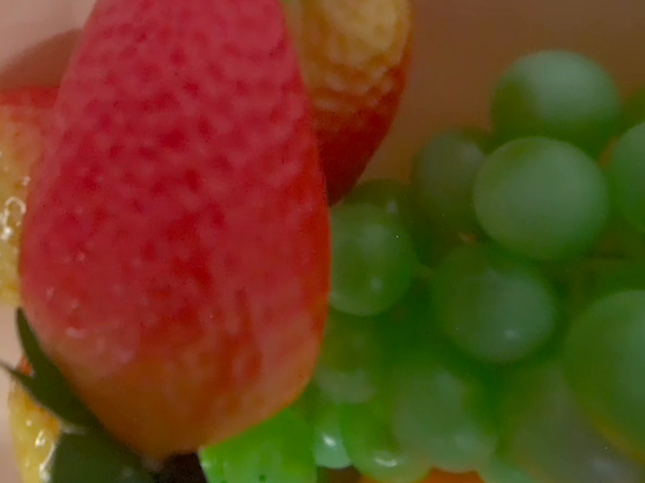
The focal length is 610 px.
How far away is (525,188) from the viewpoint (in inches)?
4.19

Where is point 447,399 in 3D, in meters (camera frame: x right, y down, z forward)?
(0.018, 0.023, 0.116)

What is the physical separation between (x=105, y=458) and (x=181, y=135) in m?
0.038

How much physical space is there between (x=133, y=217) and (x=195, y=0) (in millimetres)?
27

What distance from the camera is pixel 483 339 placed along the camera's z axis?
0.112 meters

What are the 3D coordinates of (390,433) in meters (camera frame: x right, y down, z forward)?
(0.010, 0.031, 0.125)

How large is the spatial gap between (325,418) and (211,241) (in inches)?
2.76

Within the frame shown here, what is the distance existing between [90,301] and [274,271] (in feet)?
0.072

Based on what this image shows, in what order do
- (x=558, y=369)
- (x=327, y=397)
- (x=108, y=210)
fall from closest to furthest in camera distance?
(x=108, y=210) → (x=558, y=369) → (x=327, y=397)

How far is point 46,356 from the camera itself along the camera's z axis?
75 mm

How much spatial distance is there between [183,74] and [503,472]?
0.282 feet

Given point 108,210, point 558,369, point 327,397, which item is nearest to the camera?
point 108,210

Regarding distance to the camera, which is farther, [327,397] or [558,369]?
[327,397]

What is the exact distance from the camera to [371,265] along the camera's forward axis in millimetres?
115

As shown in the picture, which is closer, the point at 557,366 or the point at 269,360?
the point at 269,360

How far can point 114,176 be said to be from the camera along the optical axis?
0.069m

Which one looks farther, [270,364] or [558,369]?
[558,369]

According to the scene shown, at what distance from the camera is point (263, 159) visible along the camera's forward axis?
0.074 m

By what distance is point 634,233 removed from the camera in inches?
4.17

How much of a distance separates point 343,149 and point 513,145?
27 millimetres

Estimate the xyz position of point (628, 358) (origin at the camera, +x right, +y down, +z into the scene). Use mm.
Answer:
(34, 12, 90)

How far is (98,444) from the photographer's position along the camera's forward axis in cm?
7.7

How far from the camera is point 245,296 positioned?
73 millimetres
